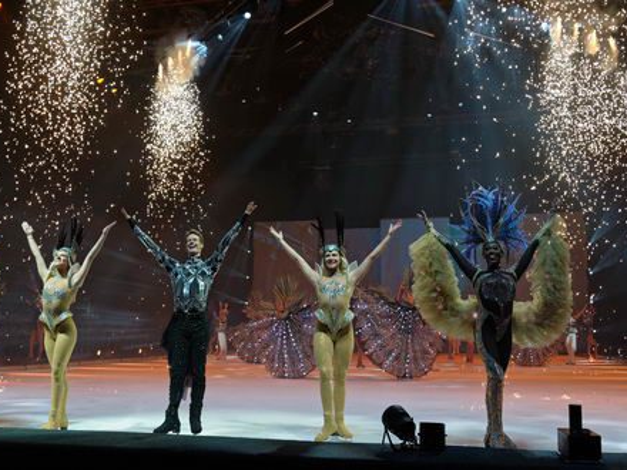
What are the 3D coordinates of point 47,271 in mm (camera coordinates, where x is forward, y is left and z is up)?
(6242, 2284, -313)

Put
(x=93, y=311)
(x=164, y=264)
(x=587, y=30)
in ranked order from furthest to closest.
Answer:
(x=93, y=311) > (x=587, y=30) > (x=164, y=264)

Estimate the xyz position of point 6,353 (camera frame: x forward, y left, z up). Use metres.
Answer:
(15.98, 6.75, -2.62)

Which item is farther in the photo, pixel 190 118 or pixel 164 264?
pixel 190 118

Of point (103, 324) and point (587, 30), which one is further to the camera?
point (103, 324)

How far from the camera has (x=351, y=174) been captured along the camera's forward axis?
18.7 metres

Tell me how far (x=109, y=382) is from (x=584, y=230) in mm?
12160

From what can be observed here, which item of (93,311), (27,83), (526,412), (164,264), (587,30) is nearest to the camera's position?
(164,264)

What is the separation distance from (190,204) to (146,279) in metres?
2.65

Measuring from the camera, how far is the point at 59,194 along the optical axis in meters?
16.8

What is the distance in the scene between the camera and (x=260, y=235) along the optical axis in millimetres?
20479

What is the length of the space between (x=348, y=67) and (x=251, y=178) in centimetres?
553

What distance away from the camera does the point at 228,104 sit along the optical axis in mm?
16113

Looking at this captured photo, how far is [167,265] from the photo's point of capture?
5.77 meters

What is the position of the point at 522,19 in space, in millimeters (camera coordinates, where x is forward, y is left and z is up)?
(12687, -3728, 3854)

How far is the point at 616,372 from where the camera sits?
14.2m

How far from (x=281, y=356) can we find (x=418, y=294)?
7.02 meters

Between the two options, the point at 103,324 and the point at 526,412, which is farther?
the point at 103,324

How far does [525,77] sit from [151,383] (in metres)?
9.40

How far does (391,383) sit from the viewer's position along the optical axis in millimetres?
11256

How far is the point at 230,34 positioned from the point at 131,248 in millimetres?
8235

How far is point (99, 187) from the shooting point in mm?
16835

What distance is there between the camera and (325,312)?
18.5 feet
